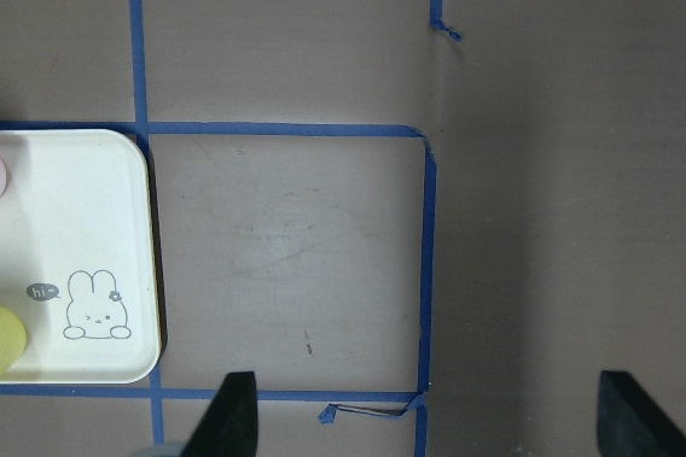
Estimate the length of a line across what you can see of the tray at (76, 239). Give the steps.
Actual size ≈ 22.6 cm
Edges: (80, 130), (80, 382)
Apparent size = 382 − 130 = 252 px
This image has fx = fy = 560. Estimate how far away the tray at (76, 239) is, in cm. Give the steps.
Distance from the camera = focal length × actual size ÷ apparent size = 560 × 22.6 ÷ 252 = 50.2 cm
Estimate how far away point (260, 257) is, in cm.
48.2
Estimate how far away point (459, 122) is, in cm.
46.2
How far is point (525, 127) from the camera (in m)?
0.462
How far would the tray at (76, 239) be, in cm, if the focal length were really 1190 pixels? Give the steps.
Distance from the camera = focal length × actual size ÷ apparent size = 1190 × 22.6 ÷ 252 = 106.7 cm
